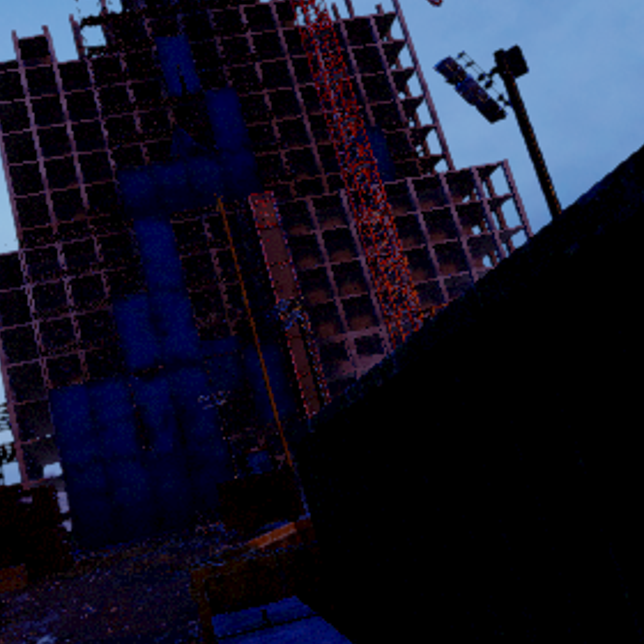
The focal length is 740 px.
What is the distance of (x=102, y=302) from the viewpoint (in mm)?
73202

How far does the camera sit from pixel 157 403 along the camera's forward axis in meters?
71.0

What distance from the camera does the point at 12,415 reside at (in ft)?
224

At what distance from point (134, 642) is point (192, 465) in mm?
58584

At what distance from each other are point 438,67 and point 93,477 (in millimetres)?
58080

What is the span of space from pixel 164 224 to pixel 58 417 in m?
23.1

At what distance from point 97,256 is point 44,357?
482 inches

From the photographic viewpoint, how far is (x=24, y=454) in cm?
7144

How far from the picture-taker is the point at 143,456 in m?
69.4

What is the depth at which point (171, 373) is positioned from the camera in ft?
238

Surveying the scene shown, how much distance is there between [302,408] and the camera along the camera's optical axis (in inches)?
2966

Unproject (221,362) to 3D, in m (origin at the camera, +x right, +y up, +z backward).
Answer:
(-10.71, -4.19, -74.68)

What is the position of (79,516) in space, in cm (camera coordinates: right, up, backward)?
(-2324, -1855, -6621)

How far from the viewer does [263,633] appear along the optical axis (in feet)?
12.8

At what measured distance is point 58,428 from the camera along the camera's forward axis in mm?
67761

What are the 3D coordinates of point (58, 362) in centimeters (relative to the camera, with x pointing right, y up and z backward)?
(-2792, -425, -7344)
